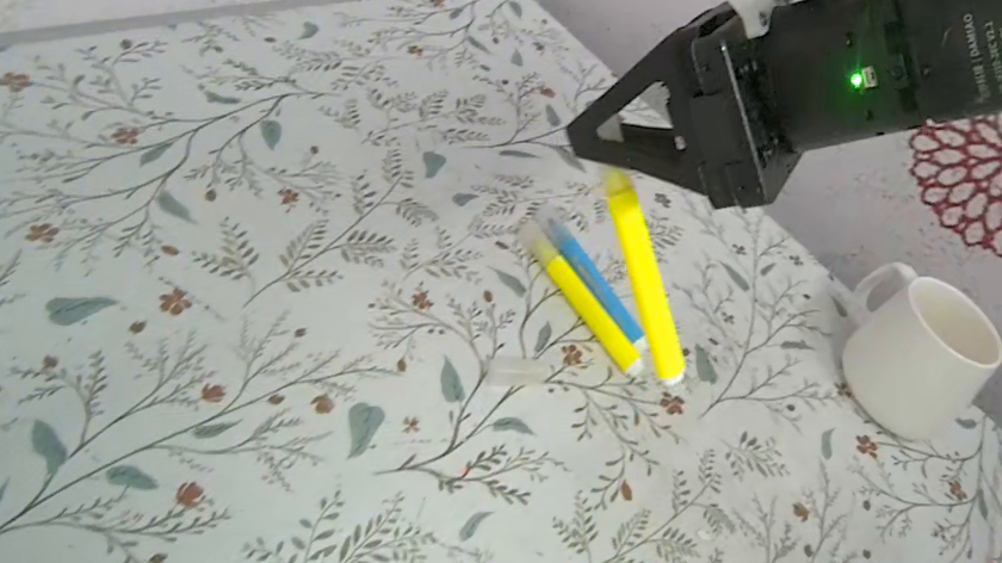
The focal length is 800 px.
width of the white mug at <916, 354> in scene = 13.2 centimetres
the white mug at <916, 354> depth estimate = 59.5 centimetres
